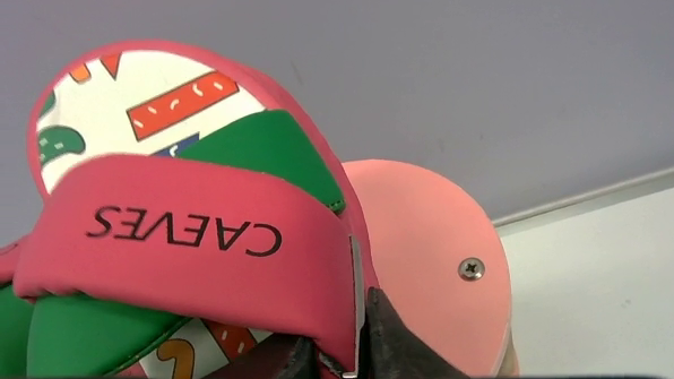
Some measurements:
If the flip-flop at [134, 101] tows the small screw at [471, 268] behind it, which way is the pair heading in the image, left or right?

left

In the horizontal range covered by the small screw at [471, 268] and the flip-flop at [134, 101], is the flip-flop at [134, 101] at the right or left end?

left

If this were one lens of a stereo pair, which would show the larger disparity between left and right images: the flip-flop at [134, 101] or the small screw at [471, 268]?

the flip-flop

